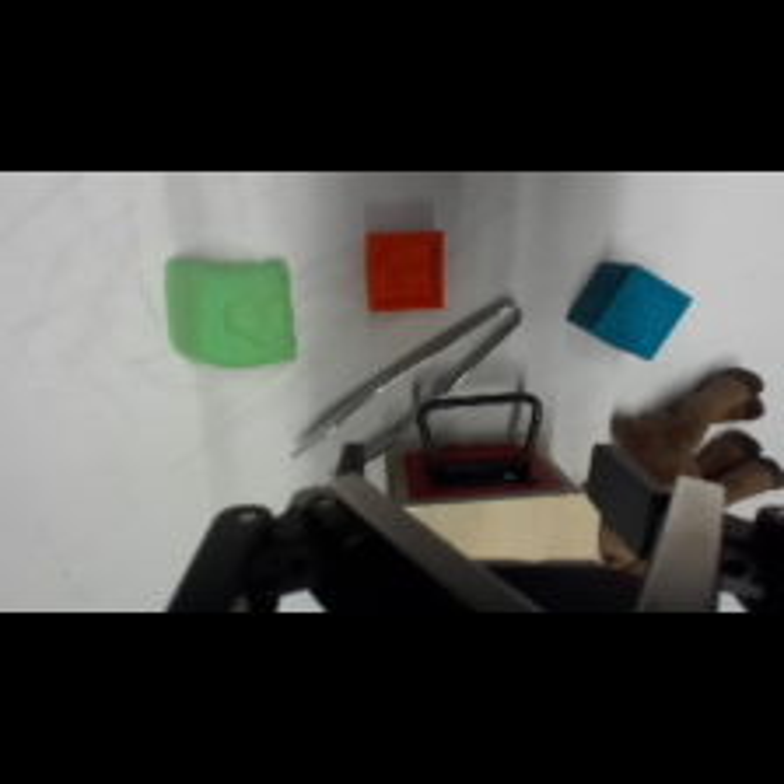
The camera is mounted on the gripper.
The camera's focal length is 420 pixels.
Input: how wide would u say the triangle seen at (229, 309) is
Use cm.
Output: approximately 9.3 cm
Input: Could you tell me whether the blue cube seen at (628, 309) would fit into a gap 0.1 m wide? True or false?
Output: true
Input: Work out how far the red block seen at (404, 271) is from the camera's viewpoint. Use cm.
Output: approximately 30.9 cm
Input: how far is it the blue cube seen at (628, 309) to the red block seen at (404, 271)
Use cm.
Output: approximately 18.3 cm
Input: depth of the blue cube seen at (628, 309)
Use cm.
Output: approximately 33.8 cm
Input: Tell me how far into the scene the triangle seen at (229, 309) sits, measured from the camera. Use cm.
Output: approximately 31.6 cm
